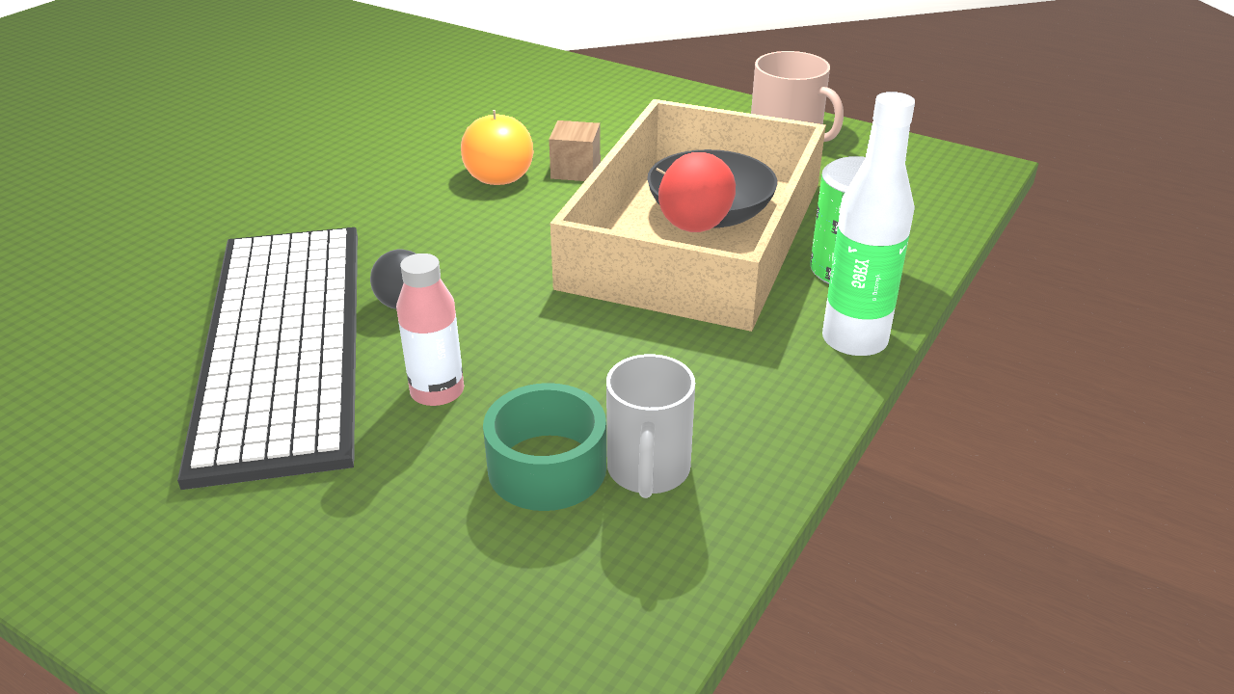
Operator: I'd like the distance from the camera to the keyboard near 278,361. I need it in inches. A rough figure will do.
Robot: About 35 inches.
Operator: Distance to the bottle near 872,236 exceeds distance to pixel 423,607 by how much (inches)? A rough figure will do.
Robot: The bottle near 872,236 is 6 inches farther back.
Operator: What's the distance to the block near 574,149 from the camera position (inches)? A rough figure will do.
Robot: Approximately 46 inches.
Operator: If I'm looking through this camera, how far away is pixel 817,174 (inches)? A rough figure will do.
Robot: Close to 46 inches.
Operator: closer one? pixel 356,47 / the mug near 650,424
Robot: Looks like the mug near 650,424.
